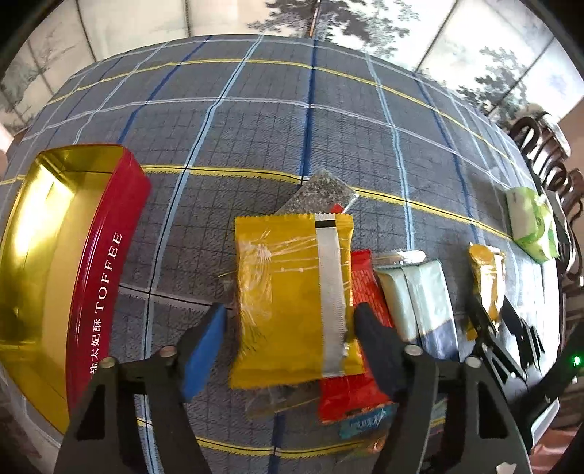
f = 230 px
need width of the yellow snack packet at <292, 298>
In m, please. Leave out the unit.

0.059

Of the two, the pale blue packet at <419, 295> and the red packet at <360, 379>, which is closest to the camera?

red packet

